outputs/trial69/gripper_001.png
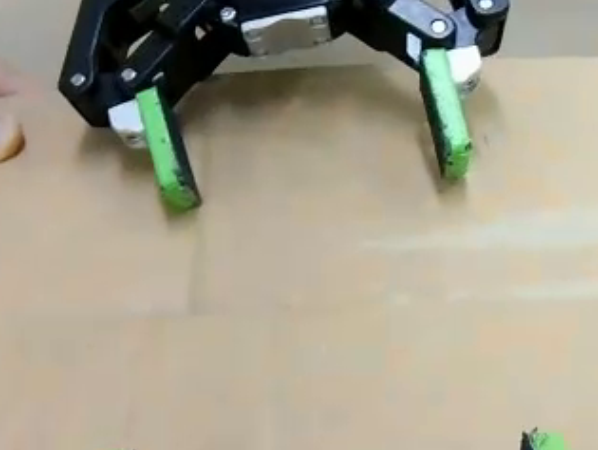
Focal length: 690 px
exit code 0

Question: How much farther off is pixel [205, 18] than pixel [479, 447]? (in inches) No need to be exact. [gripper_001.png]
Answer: 3 inches.

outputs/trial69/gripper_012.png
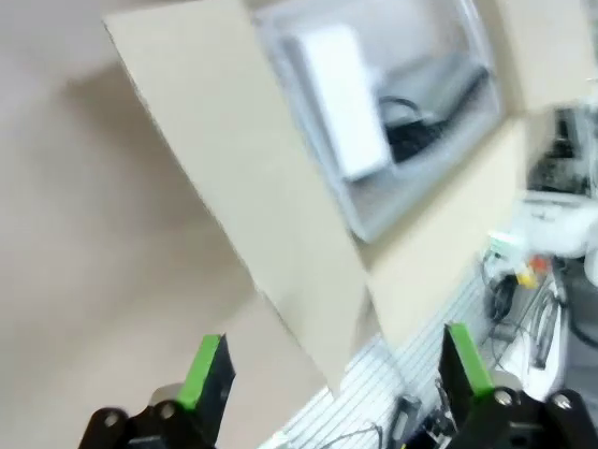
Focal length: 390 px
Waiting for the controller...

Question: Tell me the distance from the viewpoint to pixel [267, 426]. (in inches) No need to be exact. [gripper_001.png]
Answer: 6 inches.

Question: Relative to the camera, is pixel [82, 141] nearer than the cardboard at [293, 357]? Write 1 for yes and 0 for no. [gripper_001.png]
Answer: 0

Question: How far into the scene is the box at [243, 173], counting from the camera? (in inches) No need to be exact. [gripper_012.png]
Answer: 9 inches.

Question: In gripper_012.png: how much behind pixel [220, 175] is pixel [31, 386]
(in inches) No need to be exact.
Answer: 2 inches.

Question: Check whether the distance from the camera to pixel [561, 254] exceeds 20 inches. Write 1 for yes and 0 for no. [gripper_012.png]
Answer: 1

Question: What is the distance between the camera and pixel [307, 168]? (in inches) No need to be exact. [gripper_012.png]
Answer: 10 inches.

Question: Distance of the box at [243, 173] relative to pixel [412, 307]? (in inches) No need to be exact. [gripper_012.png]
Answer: 10 inches.

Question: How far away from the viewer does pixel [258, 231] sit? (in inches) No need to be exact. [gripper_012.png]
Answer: 9 inches.

